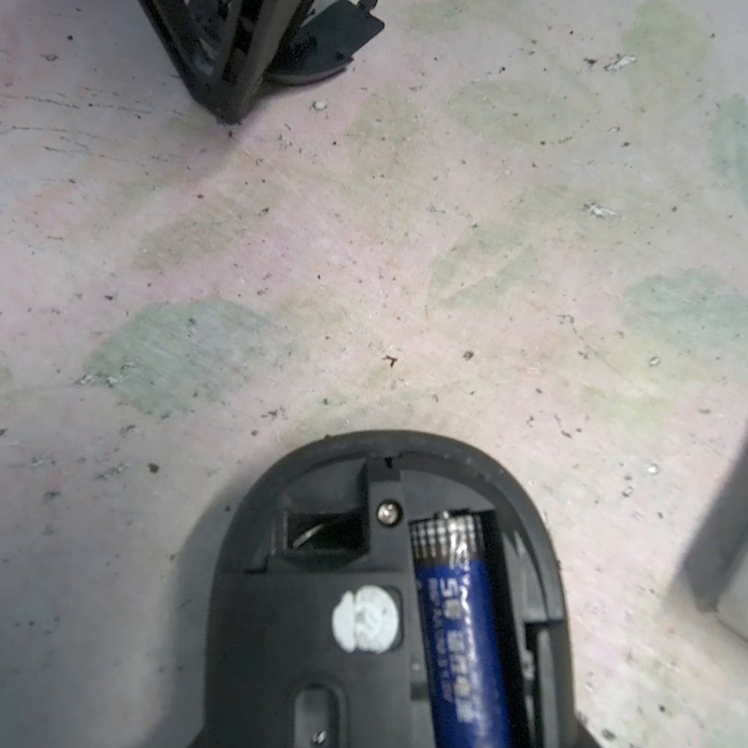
The black battery cover at x=334, y=37 is on the left or the right of the end effector? left
What distance separates the black battery cover at x=334, y=37 from the camera? (in meters) 0.154
